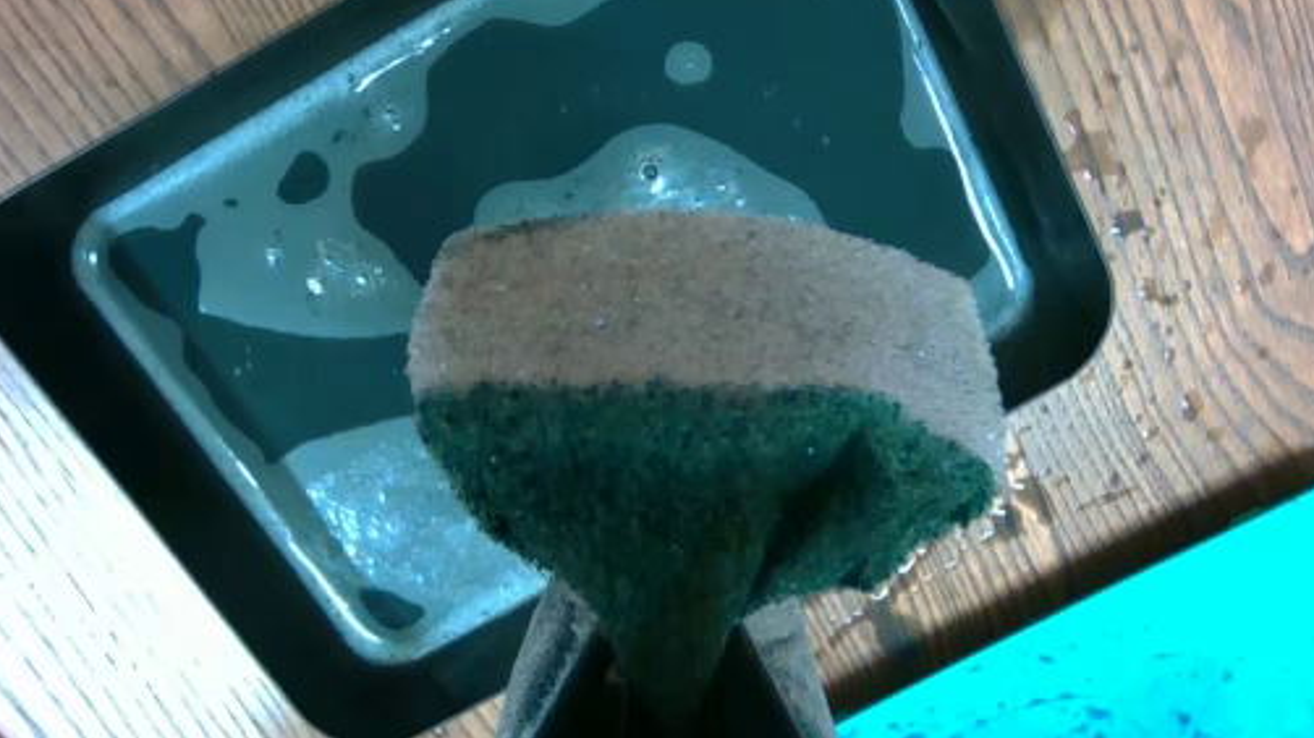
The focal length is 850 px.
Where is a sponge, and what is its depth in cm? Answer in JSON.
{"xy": [705, 391], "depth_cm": 6.9}
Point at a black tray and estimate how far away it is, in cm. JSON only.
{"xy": [548, 92], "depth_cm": 25.0}
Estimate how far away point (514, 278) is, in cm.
7.5
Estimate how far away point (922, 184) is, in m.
0.266
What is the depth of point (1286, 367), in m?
0.298
